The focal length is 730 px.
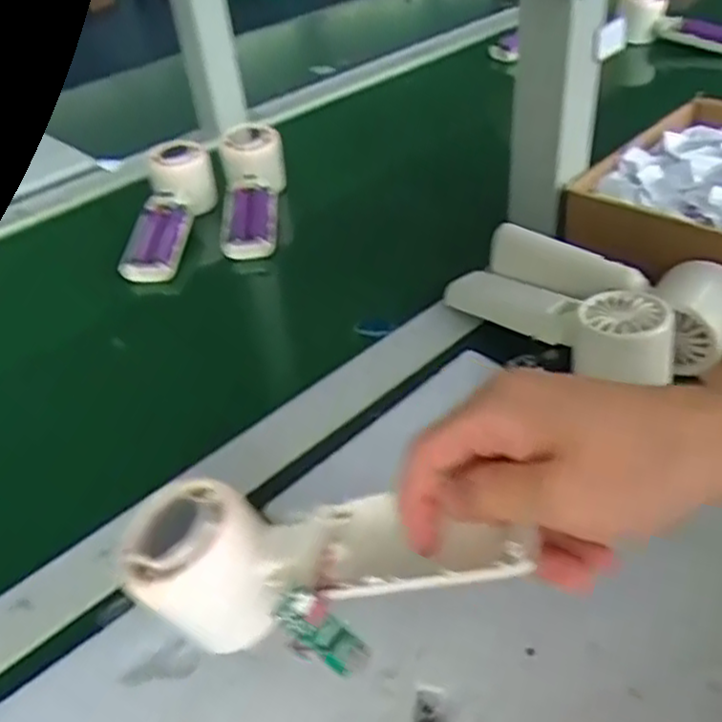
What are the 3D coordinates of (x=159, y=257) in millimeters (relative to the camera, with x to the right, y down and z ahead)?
(-168, -86, 602)

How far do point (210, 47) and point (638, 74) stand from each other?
60.0 cm

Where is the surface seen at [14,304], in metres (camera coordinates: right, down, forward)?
(-0.302, -0.050, 0.634)

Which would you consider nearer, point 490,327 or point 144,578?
point 144,578

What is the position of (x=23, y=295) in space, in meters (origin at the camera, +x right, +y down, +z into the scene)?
(-0.294, -0.057, 0.632)

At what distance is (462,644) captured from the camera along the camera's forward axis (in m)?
0.329

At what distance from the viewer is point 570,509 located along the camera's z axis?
24.4 cm

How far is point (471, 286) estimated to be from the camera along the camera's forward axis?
51.8 cm

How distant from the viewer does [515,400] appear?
253 millimetres

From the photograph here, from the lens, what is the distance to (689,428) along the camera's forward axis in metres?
0.246

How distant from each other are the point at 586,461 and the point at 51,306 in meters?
0.528

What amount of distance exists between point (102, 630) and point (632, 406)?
0.851 feet

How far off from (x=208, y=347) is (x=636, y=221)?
1.172 feet

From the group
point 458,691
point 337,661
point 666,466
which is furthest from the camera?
point 458,691

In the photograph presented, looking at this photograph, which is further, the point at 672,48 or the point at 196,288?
the point at 672,48

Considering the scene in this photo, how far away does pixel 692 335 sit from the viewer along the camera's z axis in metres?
0.436

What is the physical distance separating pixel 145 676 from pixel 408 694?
0.388 ft

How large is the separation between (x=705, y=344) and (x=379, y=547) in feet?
0.860

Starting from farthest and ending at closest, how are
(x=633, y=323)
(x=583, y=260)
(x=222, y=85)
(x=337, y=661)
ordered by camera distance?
(x=222, y=85)
(x=583, y=260)
(x=633, y=323)
(x=337, y=661)

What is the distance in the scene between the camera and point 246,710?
313mm

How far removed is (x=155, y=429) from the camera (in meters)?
0.644

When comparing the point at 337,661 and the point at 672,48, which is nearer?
the point at 337,661

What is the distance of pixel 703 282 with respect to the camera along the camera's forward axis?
1.496 feet
